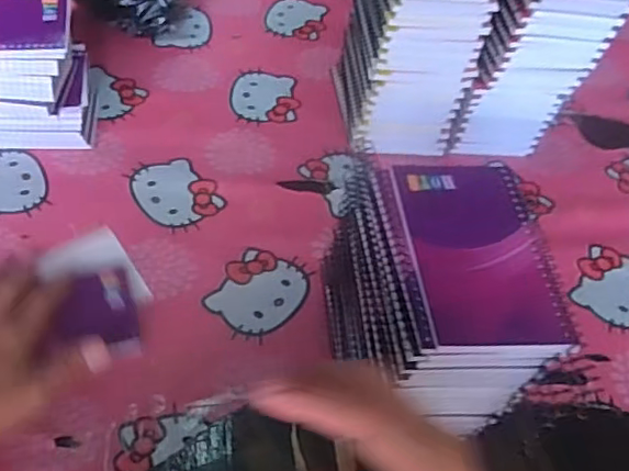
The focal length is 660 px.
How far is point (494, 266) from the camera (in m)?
0.379
